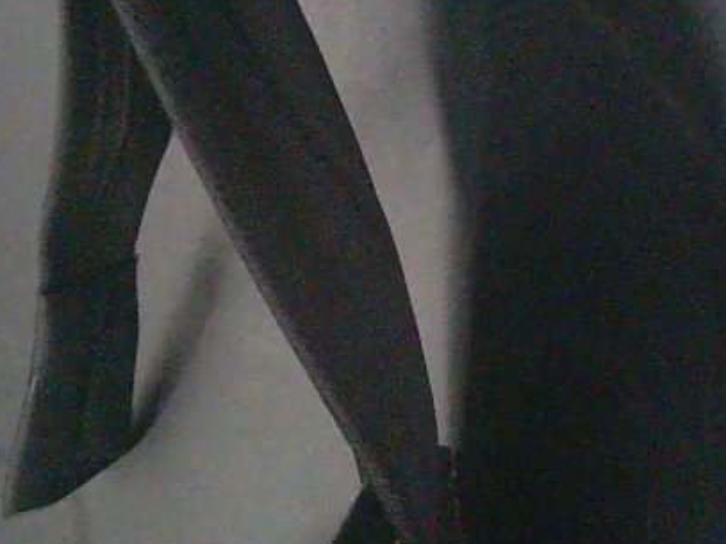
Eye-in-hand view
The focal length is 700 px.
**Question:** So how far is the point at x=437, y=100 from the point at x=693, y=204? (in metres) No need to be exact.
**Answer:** I'd say 0.05 metres.

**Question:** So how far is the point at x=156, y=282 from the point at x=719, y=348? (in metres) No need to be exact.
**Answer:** I'd say 0.12 metres.

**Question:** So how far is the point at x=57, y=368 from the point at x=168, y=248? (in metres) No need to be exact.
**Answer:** I'd say 0.04 metres.

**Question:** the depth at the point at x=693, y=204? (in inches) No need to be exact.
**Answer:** Approximately 4 inches.

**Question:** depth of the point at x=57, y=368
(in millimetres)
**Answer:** 159 millimetres, roughly.

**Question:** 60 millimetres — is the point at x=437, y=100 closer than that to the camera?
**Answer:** no

